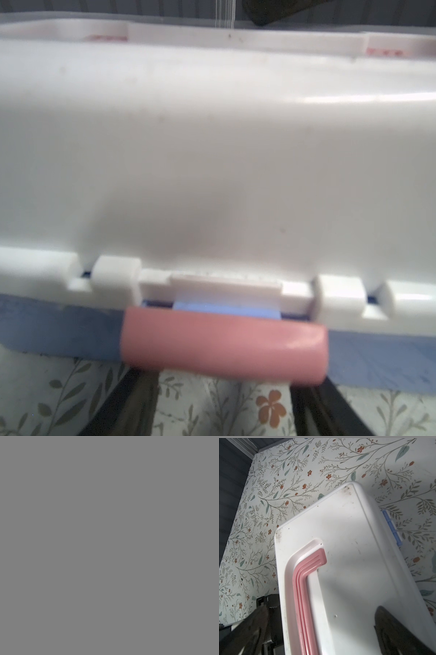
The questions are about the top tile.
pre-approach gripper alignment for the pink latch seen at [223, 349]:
Right 1 millimeter, then up 37 millimeters.
